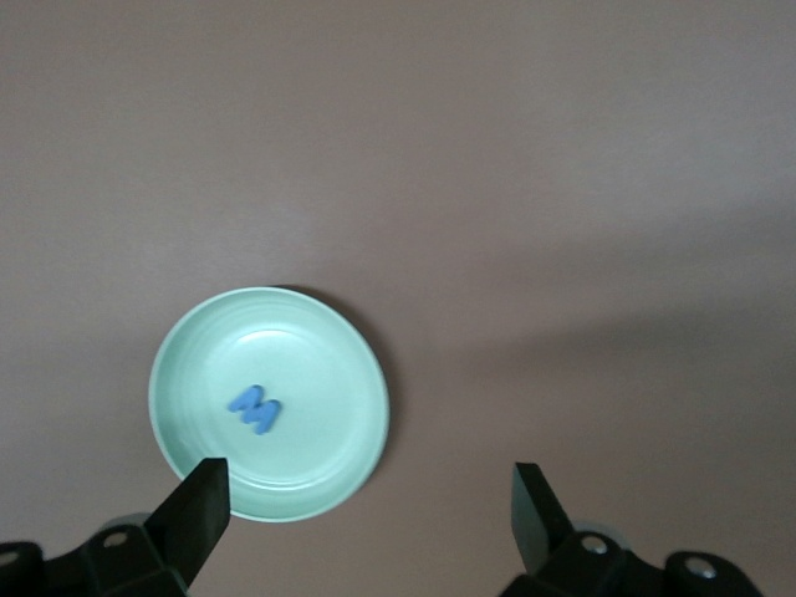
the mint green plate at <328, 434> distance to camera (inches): 16.3
